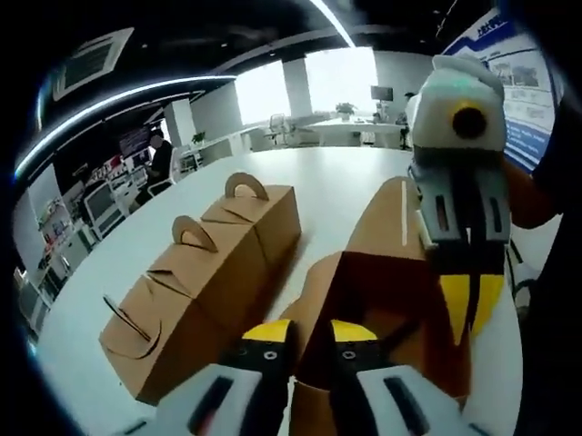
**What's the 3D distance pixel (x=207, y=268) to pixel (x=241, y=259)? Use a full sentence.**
Pixel (x=241, y=259) lies at a distance from pixel (x=207, y=268) of about 3.8 cm.

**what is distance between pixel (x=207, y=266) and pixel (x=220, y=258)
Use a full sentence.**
The distance from pixel (x=207, y=266) to pixel (x=220, y=258) is 1.4 cm.

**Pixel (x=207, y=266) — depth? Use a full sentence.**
The distance from the camera to pixel (x=207, y=266) is 14.7 cm.

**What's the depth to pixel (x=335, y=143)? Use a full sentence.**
Measured from the camera, pixel (x=335, y=143) is 250.0 cm away.

